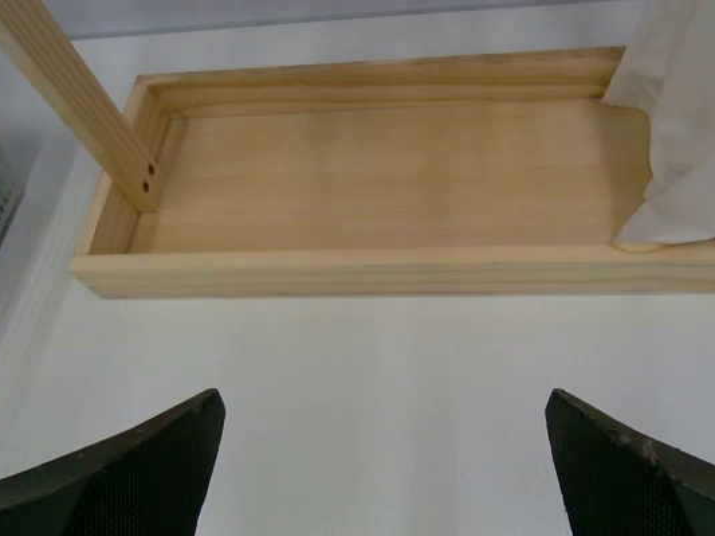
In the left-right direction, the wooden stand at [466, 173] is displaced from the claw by 7.2 centimeters right.
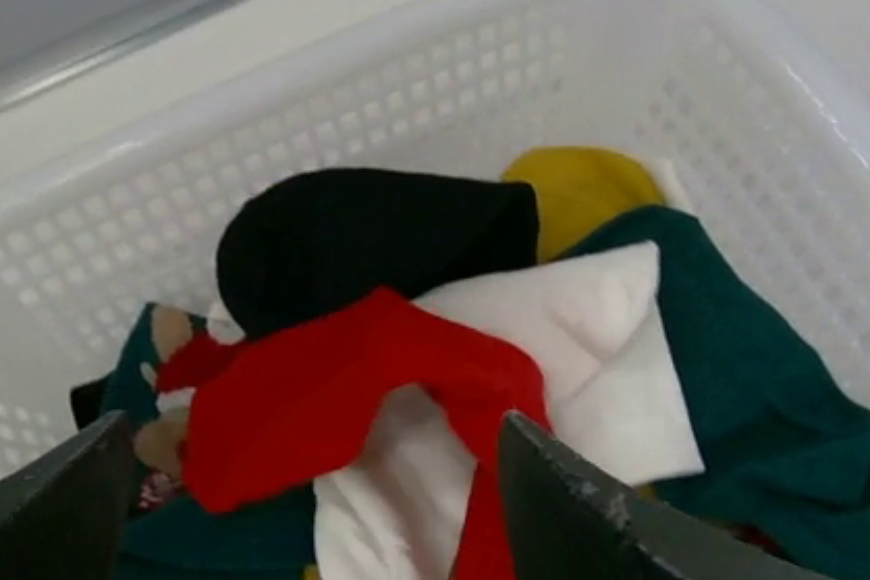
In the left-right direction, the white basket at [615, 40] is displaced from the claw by 12.1 centimeters right.
